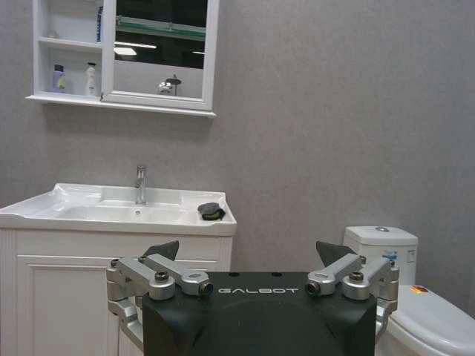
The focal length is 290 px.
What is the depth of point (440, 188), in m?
1.644
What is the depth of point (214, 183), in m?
1.477
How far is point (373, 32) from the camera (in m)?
1.482
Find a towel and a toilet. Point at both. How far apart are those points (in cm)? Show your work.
Towel: at (211, 211), depth ≈ 120.8 cm
Toilet: at (415, 296), depth ≈ 135.3 cm
Offset across the image ≈ 103.7 cm
Depth offset = 135.3 − 120.8 = 14.5 cm
Distance = √(offset across the image² + depth offset²) = √(103.7² + 14.5²) = 104.7 cm
